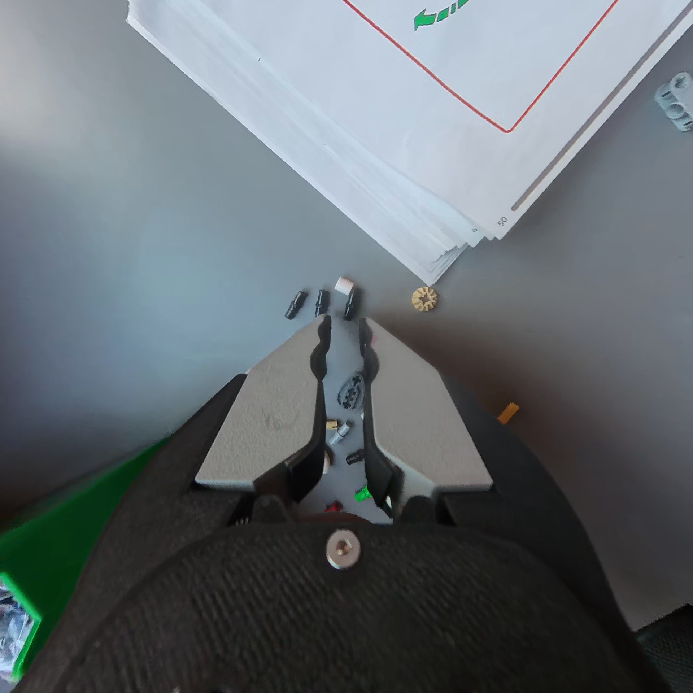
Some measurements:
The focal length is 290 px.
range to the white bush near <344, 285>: 5.9 in
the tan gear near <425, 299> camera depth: 6.0 in
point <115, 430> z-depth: 7.3 in
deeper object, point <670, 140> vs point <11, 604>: Point <11, 604>
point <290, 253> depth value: 6.1 in
